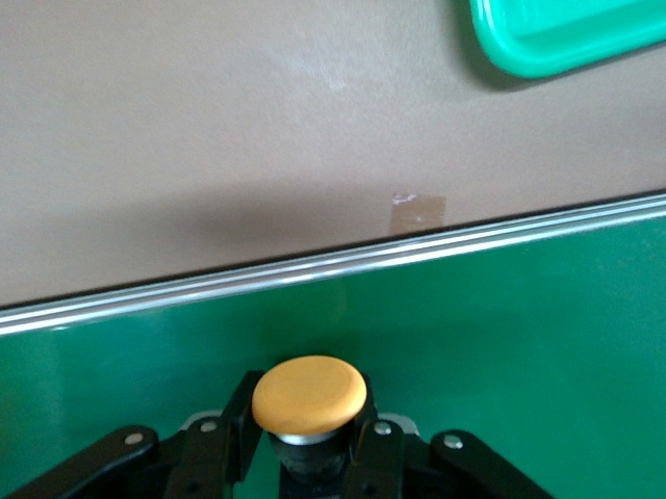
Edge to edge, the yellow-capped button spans 3.8 cm.
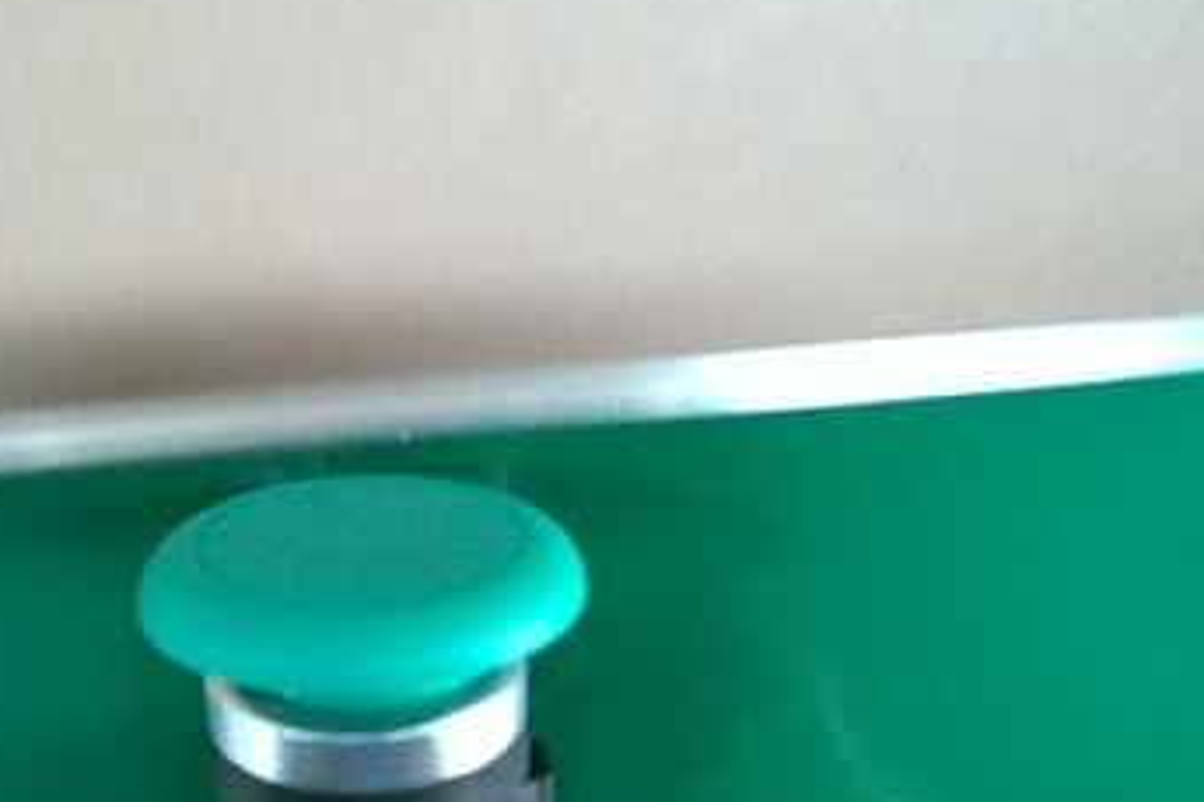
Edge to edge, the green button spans 3.7 cm.
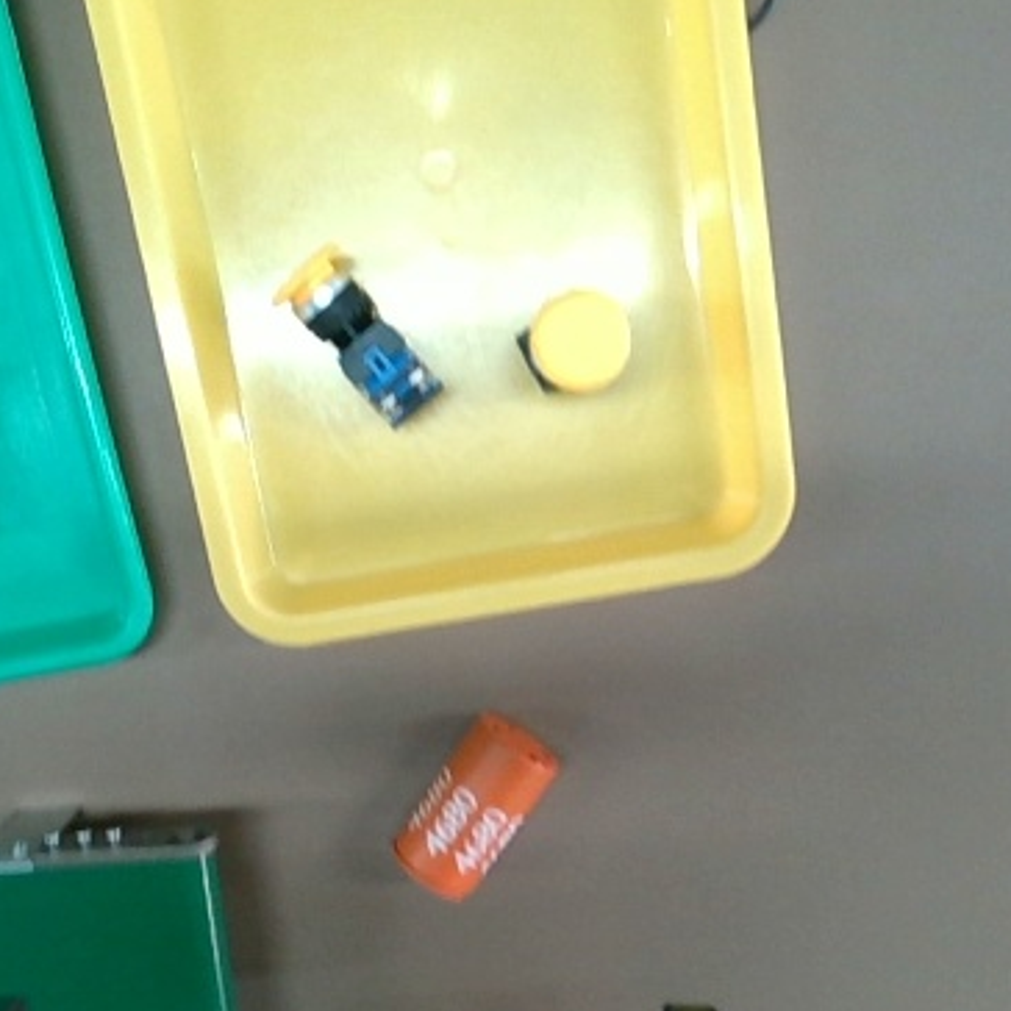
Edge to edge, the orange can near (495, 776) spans 4.4 cm.
